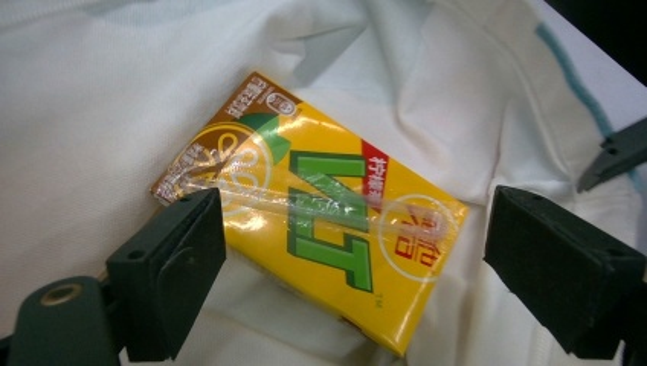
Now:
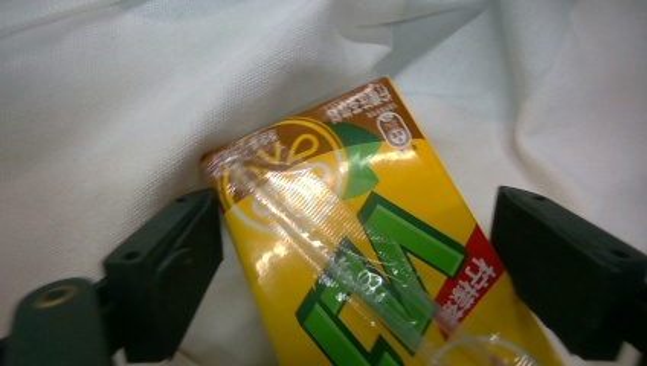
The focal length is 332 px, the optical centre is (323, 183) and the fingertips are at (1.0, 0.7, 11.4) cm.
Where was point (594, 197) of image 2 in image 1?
[450, 146]
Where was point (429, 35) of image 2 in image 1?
[330, 47]
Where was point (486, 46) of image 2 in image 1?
[371, 53]
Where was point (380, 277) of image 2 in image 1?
[324, 199]
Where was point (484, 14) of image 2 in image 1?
[367, 30]
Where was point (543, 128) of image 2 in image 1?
[415, 107]
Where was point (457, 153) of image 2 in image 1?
[361, 127]
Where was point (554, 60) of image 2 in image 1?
[415, 61]
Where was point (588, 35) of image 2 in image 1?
[433, 44]
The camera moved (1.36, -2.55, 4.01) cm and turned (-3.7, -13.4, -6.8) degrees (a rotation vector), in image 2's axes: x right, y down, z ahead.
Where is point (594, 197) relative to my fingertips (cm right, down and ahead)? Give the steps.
Same point in image 1: (450, 146)
Lens distortion: small
Without the rotation = (450, 146) rotated by (3.7, 13.4, 6.8) degrees = (557, 140)
Parallax in y = 140 − 197 = -57 px
Pixels from centre = 140 − 183 = -43 px
Depth = (focal length × move down − pixels from centre × move ahead) / parallax = (332 × (-2.55) − (-43) × 4.01) / (-57) = (-846.6 − (-172.43)) / (-57) = -674.17 / (-57) = 11.8 cm
Right of the camera = (x − centre x) × depth / focal length = (594 − 323) × 11.8 / 332 = 9.6 cm
Down from the camera = (y − centre y) × depth / focal length = (197 − 183) × 11.8 / 332 = 0.5 cm
Offset = (right, down, depth) − fingertips = (9.6, 0.5, 11.8) − (1.0, 0.7, 11.4) = (8.6, -0.2, 0.4) cm
Between the fingers? no
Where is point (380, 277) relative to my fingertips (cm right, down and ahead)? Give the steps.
Same point in image 1: (324, 199)
Lens distortion: small
Without the rotation = (324, 199) rotated by (3.7, 13.4, 6.8) degrees = (402, 182)
Parallax in y = 182 − 277 = -95 px
Pixels from centre = 182 − 183 = -1 px
Depth = (focal length × move down − pixels from centre × move ahead) / parallax = (332 × (-2.55) − (-1) × 4.01) / (-95) = (-846.6 − (-4.01)) / (-95) = -842.59 / (-95) = 8.9 cm
Right of the camera = (x − centre x) × depth / focal length = (380 − 323) × 8.9 / 332 = 1.5 cm
Down from the camera = (y − centre y) × depth / focal length = (277 − 183) × 8.9 / 332 = 2.5 cm
Offset = (right, down, depth) − fingertips = (1.5, 2.5, 8.9) − (1.0, 0.7, 11.4) = (0.5, 1.8, -2.5) cm
Between the fingers? maybe
